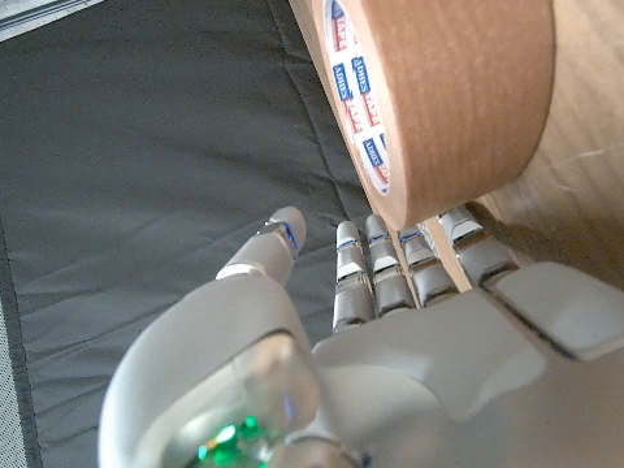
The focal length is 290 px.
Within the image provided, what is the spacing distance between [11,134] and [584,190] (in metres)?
1.113

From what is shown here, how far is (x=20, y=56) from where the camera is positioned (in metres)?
0.839

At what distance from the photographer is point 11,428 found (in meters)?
0.678

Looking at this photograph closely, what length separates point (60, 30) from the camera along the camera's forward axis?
0.825 meters

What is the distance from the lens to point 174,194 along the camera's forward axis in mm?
683

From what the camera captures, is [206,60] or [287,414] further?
[206,60]

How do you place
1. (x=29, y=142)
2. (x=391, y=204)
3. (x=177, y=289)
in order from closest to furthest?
1. (x=391, y=204)
2. (x=177, y=289)
3. (x=29, y=142)

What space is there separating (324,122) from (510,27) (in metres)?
0.594

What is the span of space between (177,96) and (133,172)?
19.0 centimetres

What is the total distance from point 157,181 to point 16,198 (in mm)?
364

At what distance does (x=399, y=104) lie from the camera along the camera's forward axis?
80 millimetres

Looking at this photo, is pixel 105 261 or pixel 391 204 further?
pixel 105 261

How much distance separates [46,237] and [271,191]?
536 mm

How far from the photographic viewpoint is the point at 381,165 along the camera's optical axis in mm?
163

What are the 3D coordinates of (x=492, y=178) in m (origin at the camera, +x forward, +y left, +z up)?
(0.103, -0.068, 0.019)

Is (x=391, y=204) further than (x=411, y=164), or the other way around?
(x=391, y=204)

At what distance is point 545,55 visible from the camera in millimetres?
78

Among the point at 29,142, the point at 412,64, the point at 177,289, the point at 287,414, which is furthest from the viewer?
the point at 29,142

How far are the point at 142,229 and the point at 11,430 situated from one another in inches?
18.39

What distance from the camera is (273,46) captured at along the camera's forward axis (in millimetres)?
704

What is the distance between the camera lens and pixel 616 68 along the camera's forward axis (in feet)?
0.207

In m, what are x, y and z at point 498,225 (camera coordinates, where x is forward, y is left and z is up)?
(0.137, -0.095, 0.004)

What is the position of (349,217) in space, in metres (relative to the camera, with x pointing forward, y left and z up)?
(0.596, -0.079, 0.030)
